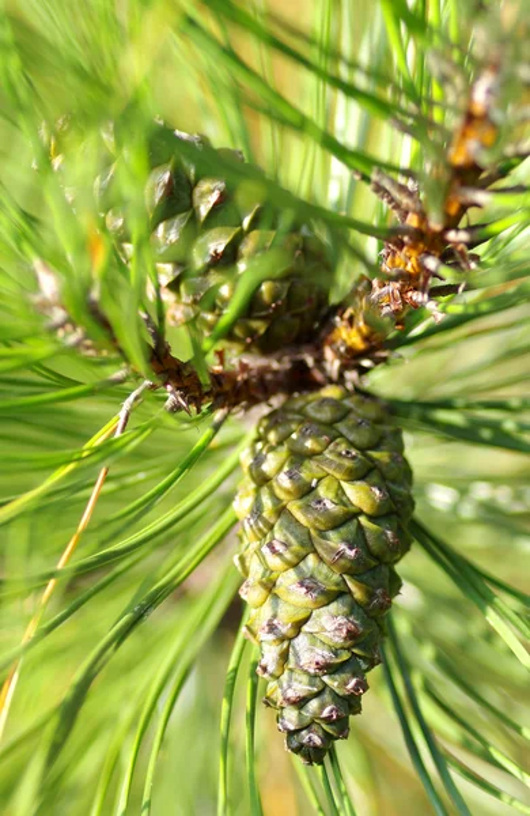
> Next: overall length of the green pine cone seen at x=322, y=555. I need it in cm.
5.3 centimetres.
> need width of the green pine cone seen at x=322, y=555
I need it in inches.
roughly 0.9 inches
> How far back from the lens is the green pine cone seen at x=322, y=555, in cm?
The depth is 17.4 centimetres.
